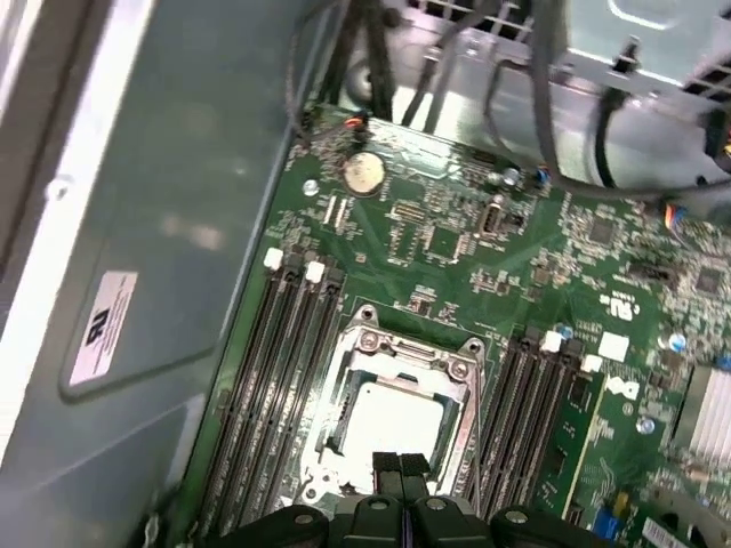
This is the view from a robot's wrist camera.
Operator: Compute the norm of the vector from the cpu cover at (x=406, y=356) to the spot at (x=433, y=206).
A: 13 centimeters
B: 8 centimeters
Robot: B
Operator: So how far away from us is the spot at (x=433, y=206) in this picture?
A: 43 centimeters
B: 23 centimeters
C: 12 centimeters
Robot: B
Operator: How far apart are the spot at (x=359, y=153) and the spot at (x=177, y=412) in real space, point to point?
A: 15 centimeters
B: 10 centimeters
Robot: A
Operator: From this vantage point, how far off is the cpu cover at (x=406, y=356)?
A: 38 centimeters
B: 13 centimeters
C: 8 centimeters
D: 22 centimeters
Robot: D
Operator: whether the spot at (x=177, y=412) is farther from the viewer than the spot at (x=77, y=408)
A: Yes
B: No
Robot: A
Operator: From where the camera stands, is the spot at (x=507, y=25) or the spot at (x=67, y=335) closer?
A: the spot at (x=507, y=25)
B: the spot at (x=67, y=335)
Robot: B
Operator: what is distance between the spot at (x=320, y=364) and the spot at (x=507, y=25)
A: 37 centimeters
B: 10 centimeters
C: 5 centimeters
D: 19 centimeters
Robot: D
